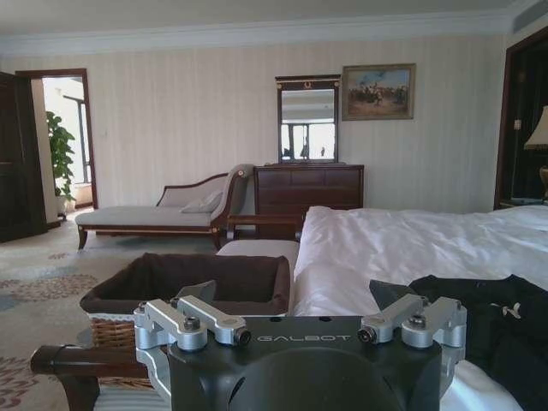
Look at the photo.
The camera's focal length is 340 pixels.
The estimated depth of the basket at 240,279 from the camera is 922 mm.
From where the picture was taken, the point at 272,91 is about 3813 mm away.
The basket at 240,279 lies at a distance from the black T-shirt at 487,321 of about 579 mm.
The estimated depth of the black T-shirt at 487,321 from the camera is 551 mm.
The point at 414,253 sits 1083 mm from the camera.
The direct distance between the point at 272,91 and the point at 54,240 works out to 3036 mm.
